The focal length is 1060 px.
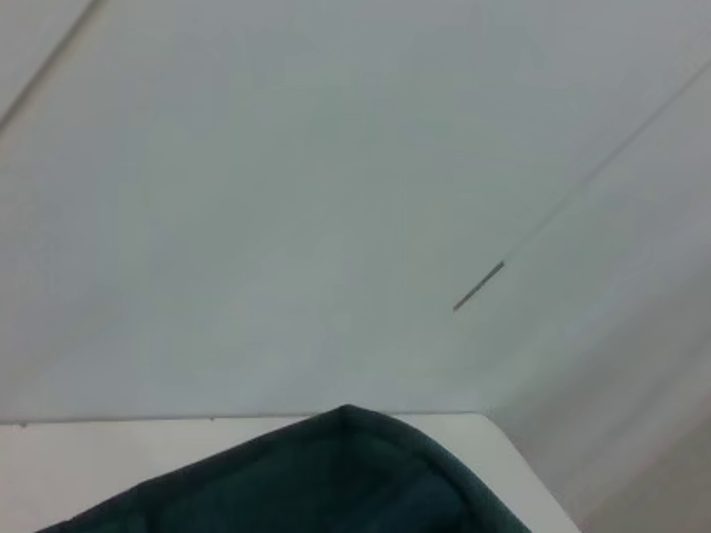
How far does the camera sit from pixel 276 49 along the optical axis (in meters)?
0.359

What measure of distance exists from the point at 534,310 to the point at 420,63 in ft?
1.168

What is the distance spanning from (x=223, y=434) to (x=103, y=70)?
0.295 m

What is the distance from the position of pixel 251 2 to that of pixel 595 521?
145.1cm

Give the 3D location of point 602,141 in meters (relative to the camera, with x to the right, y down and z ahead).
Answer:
(0.133, -0.067, 0.577)

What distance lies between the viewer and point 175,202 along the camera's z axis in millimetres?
396

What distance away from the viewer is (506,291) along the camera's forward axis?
680 millimetres

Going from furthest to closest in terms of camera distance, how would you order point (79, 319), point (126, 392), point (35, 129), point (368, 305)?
point (368, 305), point (126, 392), point (79, 319), point (35, 129)

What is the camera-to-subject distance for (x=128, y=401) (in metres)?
0.502

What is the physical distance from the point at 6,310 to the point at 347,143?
5.84 inches

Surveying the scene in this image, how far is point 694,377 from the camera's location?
4.197 feet

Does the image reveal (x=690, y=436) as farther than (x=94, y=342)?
Yes

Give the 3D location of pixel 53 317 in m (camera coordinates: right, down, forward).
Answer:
(-0.118, 0.020, 0.411)

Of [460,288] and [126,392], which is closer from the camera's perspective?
[126,392]

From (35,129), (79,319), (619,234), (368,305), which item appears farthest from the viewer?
(619,234)

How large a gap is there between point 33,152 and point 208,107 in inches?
2.45

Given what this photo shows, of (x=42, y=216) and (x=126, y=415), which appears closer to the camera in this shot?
(x=42, y=216)

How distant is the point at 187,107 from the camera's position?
356 millimetres

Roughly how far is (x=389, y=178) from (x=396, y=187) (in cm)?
1.1

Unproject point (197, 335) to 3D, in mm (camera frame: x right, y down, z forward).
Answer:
(-73, 32, 490)

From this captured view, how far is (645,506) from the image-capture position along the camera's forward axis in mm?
1628

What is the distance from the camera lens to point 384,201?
0.489 m

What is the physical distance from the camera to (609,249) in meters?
0.729
